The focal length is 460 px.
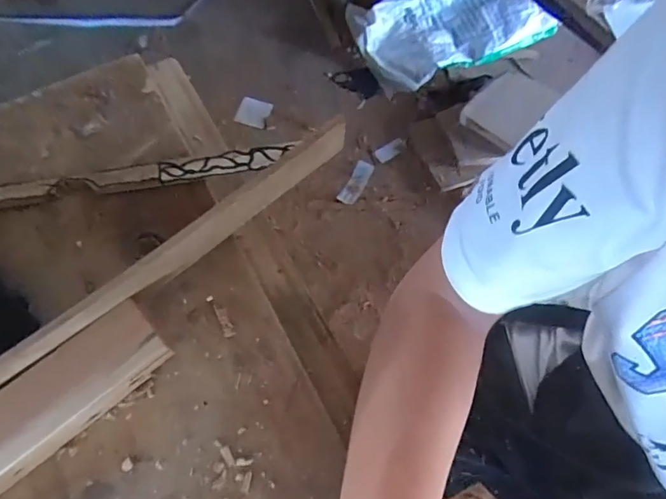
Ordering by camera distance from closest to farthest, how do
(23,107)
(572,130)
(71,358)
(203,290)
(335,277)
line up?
(572,130)
(71,358)
(203,290)
(23,107)
(335,277)

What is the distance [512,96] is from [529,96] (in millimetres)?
67

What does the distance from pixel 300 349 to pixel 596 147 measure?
222 mm

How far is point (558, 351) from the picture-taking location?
461 mm

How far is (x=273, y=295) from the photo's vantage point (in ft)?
1.143

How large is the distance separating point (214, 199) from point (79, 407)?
0.181 metres

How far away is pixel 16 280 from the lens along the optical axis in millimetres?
337

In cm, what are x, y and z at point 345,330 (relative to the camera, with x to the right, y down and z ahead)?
(3.1, 21.3, 119.8)

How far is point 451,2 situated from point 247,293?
148.1 centimetres

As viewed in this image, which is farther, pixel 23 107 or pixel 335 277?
pixel 335 277

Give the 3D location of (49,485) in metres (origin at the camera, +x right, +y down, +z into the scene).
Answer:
(-0.174, 0.146, 0.276)

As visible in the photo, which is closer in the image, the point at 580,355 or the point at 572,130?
the point at 572,130

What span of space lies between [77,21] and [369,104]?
0.957 m

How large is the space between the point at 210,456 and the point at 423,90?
54.74 inches

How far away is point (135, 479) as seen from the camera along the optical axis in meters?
0.279

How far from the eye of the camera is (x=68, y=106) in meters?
0.393

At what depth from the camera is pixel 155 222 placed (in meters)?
0.355

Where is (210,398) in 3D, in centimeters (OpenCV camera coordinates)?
(-8.1, 9.8, 30.0)

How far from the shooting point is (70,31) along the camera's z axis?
4.890ft

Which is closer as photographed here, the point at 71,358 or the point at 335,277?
the point at 71,358

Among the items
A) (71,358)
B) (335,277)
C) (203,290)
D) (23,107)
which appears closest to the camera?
(71,358)

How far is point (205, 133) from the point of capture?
1.361 feet

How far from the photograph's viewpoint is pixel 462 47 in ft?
4.824
